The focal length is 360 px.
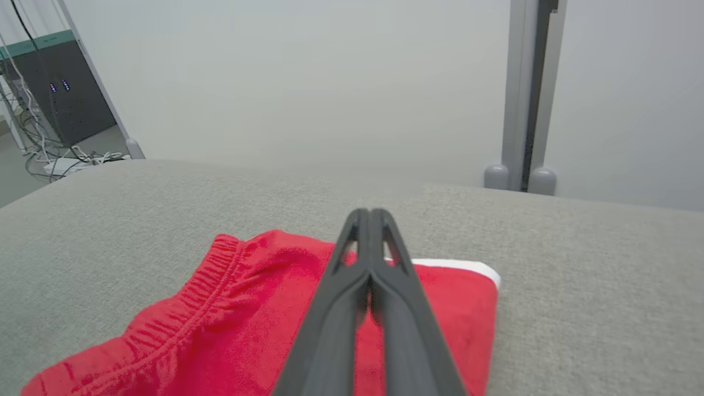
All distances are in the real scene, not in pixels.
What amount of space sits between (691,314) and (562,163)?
0.403m

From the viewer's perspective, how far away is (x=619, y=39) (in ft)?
1.382

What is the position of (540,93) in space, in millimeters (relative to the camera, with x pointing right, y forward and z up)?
(276, 508, 154)

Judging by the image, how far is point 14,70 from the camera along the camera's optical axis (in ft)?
5.011

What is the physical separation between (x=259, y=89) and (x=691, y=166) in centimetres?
73.1

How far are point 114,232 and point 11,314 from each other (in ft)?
0.323

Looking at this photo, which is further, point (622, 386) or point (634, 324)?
point (634, 324)

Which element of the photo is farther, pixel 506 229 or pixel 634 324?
pixel 506 229

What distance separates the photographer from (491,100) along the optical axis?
53.5 centimetres

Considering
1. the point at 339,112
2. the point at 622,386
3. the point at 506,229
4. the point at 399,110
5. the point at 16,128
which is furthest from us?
the point at 16,128

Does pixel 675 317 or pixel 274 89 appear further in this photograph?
pixel 274 89

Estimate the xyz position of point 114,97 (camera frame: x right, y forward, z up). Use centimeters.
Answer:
(-62.9, 98.2, 26.7)

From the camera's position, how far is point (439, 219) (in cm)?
29.0

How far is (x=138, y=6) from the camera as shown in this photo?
76.8 centimetres

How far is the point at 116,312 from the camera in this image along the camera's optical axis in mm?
247

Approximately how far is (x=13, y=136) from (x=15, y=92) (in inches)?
9.83

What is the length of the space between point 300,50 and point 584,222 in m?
0.546

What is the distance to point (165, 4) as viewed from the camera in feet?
2.401

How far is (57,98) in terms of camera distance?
1.689m

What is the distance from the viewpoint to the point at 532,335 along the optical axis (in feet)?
0.591

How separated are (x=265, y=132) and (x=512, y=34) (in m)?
0.523

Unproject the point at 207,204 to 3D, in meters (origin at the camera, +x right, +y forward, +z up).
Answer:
(-0.144, 0.367, -0.006)

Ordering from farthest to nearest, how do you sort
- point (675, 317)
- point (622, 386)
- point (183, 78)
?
point (183, 78), point (675, 317), point (622, 386)
